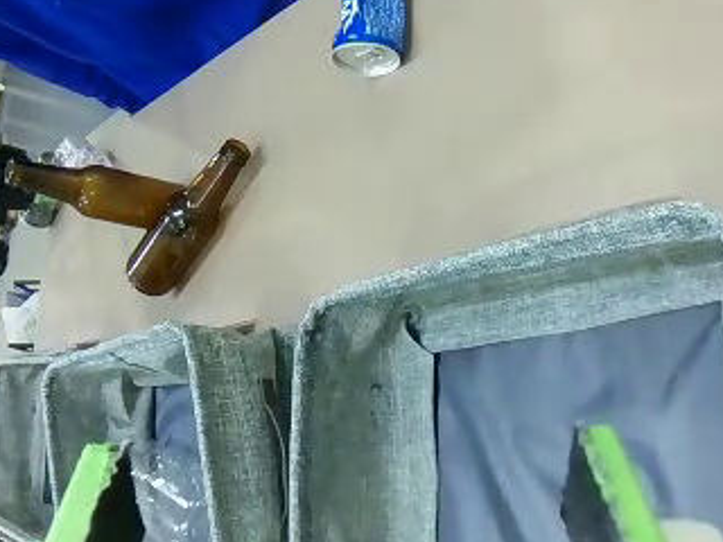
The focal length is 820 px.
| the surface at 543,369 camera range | 0.45 m |
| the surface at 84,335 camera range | 1.00 m |
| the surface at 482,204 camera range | 0.52 m |
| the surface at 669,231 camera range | 0.33 m |
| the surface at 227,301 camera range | 0.74 m |
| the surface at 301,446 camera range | 0.48 m |
